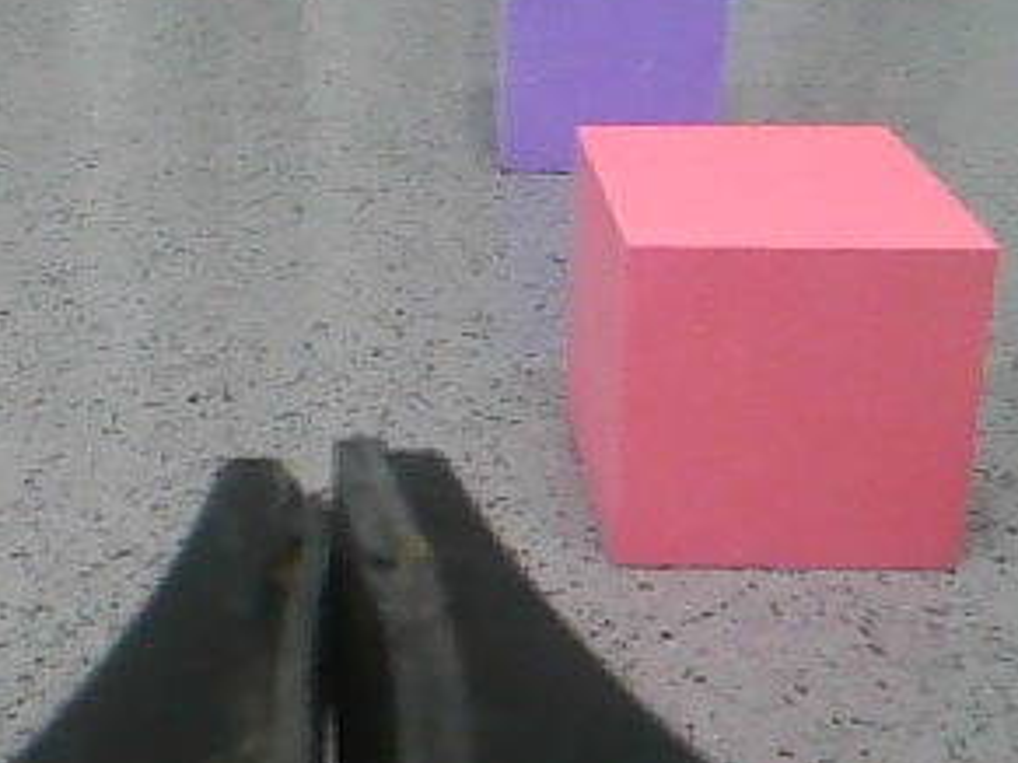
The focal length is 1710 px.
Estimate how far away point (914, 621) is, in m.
0.28
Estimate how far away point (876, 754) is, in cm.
25.2
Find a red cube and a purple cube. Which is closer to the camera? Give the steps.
Red cube: at (774, 341), depth ≈ 28.2 cm
Purple cube: at (610, 43), depth ≈ 47.2 cm
Depths: 28.2 < 47.2
Closer to the camera: red cube
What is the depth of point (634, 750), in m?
0.08
